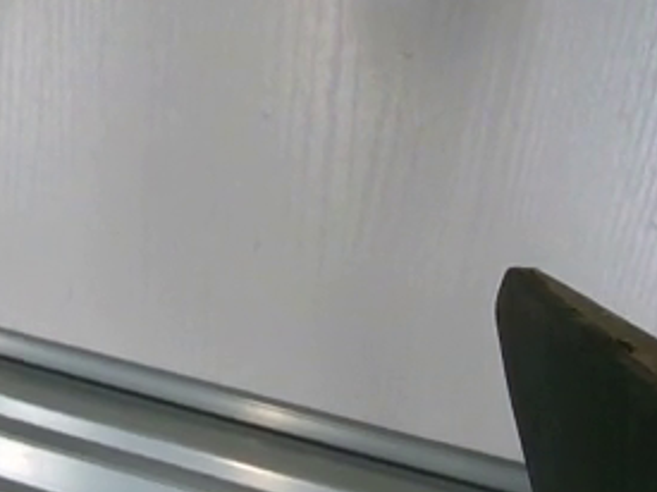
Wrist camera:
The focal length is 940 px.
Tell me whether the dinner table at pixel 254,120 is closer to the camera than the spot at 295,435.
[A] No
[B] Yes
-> B
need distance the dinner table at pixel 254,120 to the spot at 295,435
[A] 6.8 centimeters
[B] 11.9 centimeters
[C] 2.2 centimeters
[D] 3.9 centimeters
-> B
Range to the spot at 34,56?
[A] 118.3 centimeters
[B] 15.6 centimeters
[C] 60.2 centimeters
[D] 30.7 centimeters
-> D
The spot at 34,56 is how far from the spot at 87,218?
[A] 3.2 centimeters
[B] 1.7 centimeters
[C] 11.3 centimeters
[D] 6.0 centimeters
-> D
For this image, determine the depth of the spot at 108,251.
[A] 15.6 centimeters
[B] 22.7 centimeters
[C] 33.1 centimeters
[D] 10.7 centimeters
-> C
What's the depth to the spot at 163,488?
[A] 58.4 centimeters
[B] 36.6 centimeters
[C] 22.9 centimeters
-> B
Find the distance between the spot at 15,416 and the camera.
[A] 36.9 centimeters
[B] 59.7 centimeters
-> A
